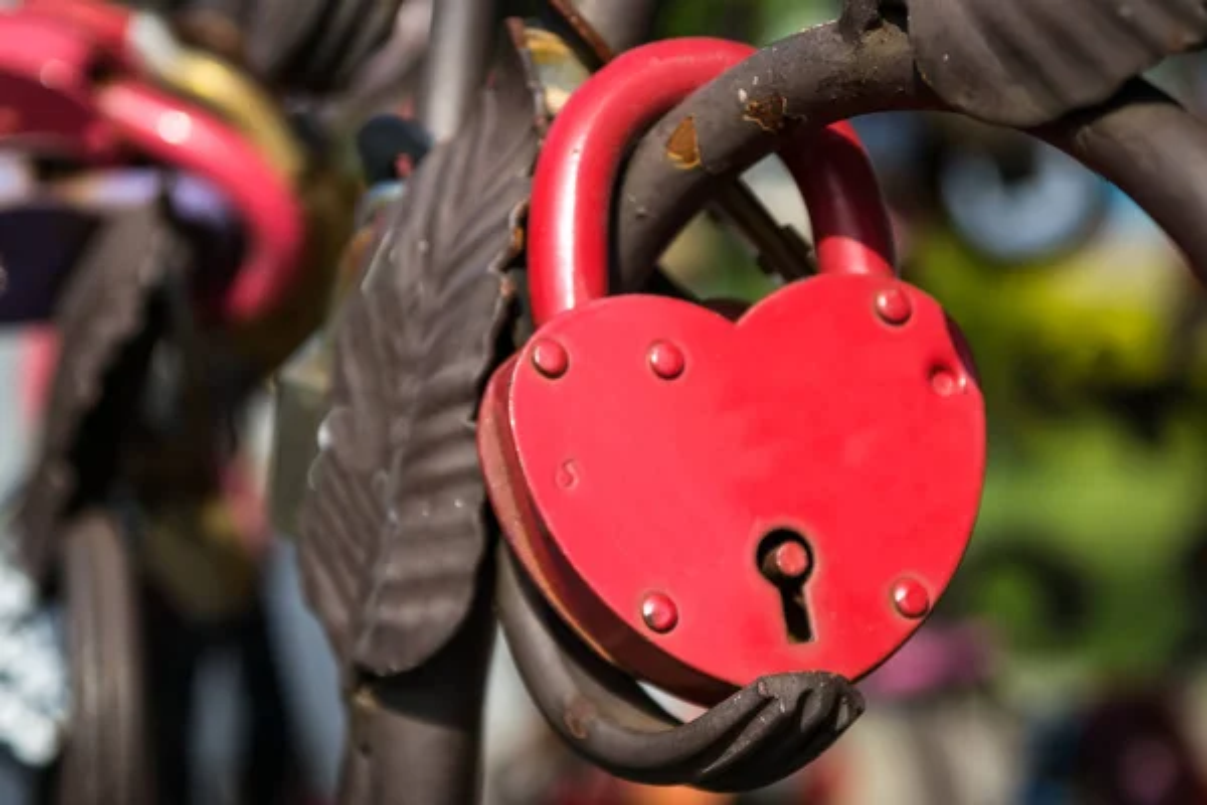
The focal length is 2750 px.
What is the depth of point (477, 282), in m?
0.38
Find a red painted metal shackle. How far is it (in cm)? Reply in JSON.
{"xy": [614, 131], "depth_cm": 36.6}
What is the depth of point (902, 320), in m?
0.35
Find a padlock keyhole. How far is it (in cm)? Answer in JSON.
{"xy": [789, 578], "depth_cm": 34.3}
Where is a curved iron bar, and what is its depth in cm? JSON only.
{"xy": [648, 729], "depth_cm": 35.1}
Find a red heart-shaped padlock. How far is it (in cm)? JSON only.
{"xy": [727, 427], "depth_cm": 34.6}
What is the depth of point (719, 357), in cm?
34.8
